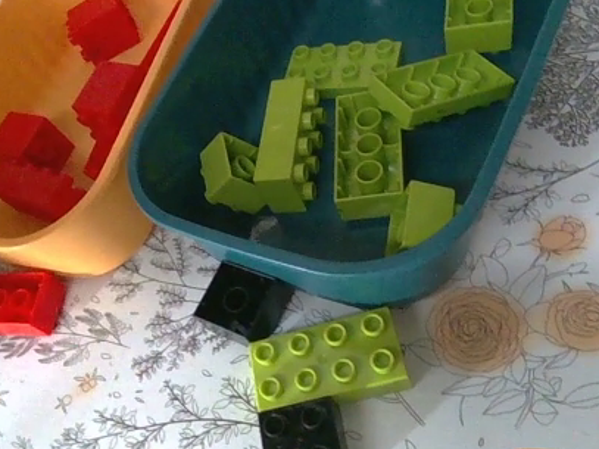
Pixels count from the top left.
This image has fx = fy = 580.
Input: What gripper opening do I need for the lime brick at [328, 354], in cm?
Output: 3.3 cm
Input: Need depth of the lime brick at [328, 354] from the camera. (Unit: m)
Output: 0.243 m
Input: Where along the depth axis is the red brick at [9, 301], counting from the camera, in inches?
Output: 12.7 in
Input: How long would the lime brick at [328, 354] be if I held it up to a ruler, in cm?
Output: 6.4 cm
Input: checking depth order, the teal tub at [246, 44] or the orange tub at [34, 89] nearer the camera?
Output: the teal tub
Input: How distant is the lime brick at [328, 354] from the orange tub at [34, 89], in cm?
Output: 30.1 cm
